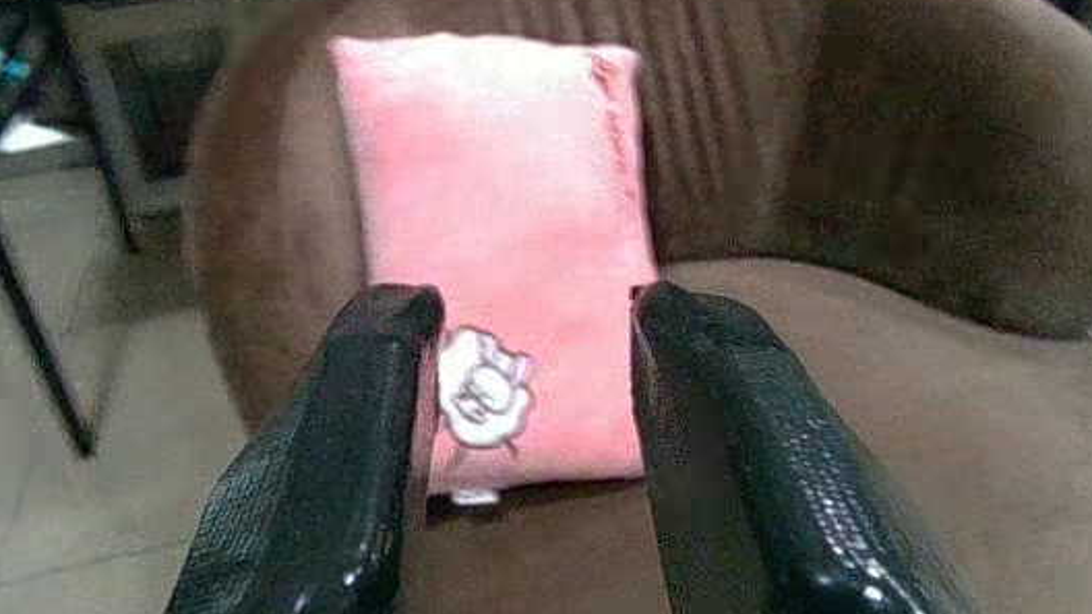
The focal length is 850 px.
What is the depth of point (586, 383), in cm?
61.1
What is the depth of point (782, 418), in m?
0.068
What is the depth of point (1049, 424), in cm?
69.3
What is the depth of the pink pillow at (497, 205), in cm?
69.0
